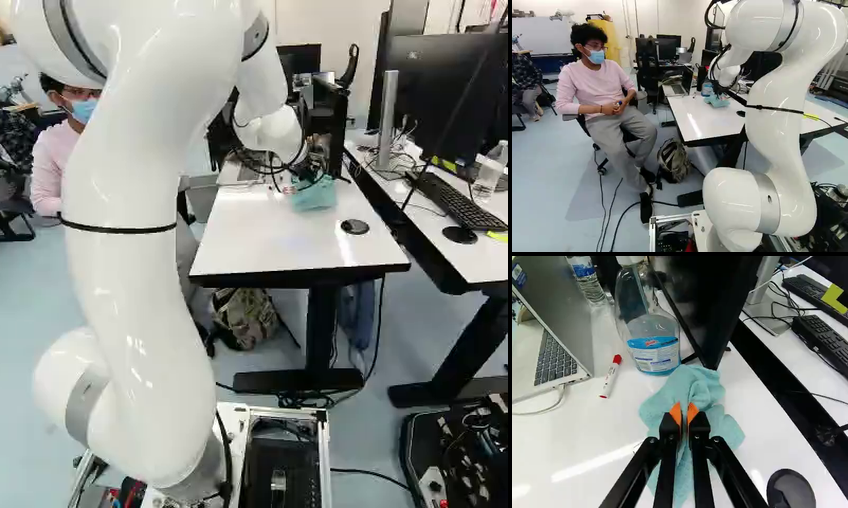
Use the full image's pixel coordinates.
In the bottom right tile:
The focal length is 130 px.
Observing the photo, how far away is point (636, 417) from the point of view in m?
0.273

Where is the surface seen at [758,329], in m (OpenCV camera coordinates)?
(0.233, -0.181, 0.396)

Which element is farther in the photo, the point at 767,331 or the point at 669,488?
the point at 767,331

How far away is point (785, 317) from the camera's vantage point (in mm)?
406

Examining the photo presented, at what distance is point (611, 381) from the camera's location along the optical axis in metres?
0.300

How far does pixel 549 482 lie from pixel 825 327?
784mm

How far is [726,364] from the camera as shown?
1.117 feet

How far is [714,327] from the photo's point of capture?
0.194m

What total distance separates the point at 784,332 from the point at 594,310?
648 mm

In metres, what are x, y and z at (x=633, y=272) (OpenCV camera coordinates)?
(-0.063, -0.139, 0.148)

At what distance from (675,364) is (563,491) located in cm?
31.5

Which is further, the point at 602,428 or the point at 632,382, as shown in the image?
the point at 632,382

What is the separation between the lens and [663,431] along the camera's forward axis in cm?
12.5

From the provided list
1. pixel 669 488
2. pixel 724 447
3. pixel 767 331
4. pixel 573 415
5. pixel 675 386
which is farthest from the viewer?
pixel 767 331

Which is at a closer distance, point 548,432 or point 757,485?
point 757,485

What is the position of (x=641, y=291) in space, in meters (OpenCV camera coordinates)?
(-0.058, -0.128, 0.167)

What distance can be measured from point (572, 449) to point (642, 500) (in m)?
0.166

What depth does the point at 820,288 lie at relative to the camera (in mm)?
486

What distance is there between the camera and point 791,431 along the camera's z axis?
264 millimetres

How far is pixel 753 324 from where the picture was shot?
406 millimetres

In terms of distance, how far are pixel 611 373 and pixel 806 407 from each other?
0.484 metres

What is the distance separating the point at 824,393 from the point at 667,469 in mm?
411

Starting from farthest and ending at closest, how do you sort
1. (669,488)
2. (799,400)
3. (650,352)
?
(799,400)
(650,352)
(669,488)
